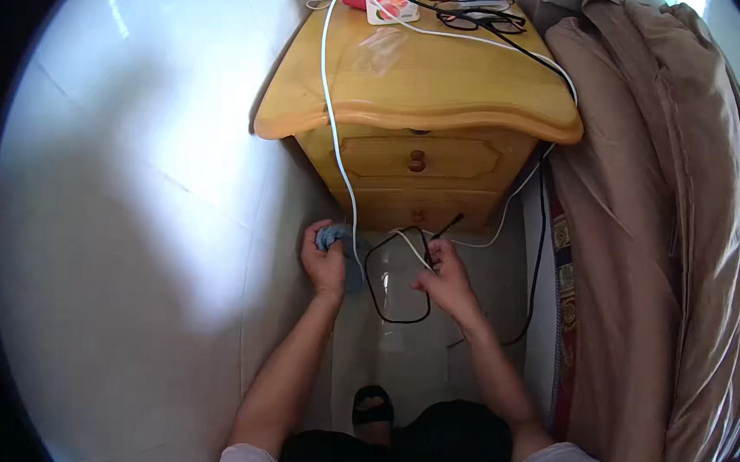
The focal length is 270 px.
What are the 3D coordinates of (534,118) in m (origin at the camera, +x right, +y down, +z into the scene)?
(0.163, -0.118, 0.217)

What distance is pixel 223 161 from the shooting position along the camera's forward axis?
27.6 centimetres

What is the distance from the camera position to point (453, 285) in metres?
0.358

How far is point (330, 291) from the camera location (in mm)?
405

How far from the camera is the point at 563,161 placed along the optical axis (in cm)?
27.6

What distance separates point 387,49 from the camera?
24.6cm

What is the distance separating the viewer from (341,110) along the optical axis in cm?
26.5

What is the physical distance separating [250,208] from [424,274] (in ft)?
0.872

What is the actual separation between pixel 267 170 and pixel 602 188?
0.424 meters

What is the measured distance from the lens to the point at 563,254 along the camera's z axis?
299 mm

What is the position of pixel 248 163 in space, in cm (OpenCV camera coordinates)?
(-15.9, -8.7, 31.3)

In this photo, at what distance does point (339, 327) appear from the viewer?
662 millimetres

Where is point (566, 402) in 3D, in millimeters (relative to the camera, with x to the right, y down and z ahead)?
(255, 231, 226)

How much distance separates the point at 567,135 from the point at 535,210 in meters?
0.296

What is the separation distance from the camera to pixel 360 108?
0.844ft
